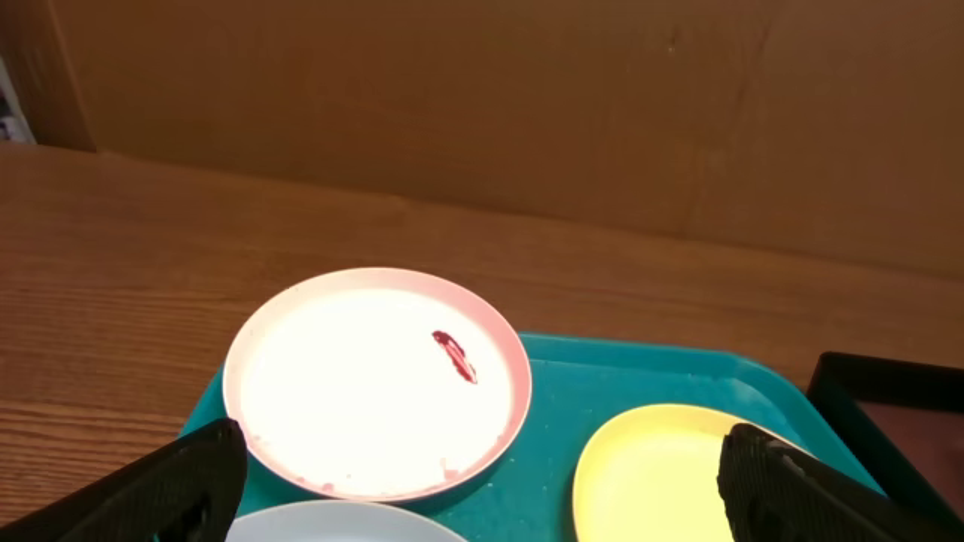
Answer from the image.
Is the yellow plate near (643, 487) on the left or right of the gripper as seen in the photo?
Right
How far must you still advance to be level with the yellow plate near (643, 487)? Report lengths in inches.
5.2 inches
Do the fingers need to come up or go down in the wrist cam's view to aim at the yellow plate near (643, 487)?
Down
